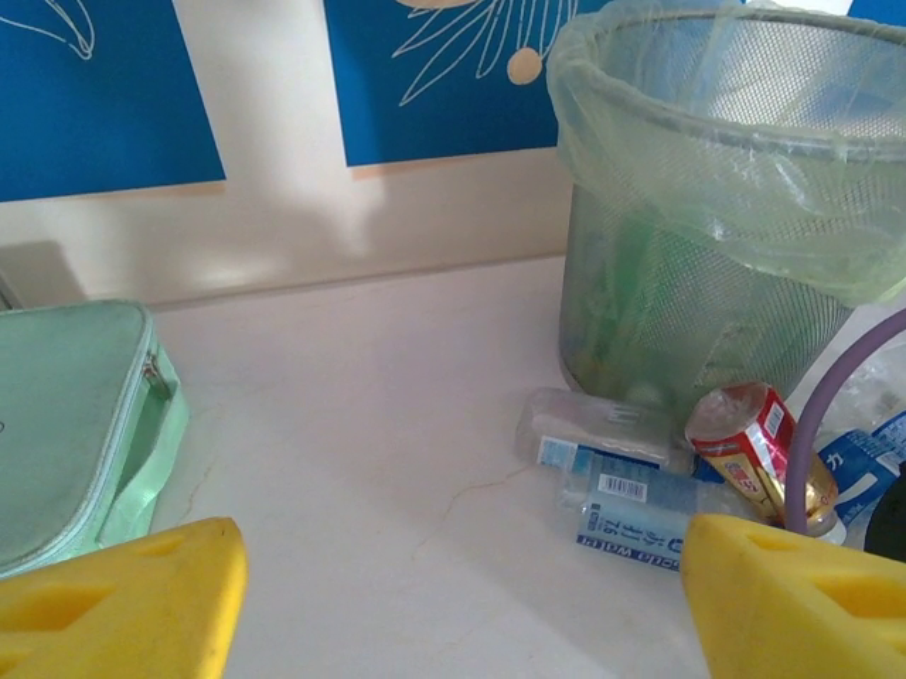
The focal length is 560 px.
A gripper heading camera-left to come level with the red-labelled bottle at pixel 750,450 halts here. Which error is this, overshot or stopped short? overshot
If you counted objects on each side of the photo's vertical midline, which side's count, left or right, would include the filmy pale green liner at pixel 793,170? right
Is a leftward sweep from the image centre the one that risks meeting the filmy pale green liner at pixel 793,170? no
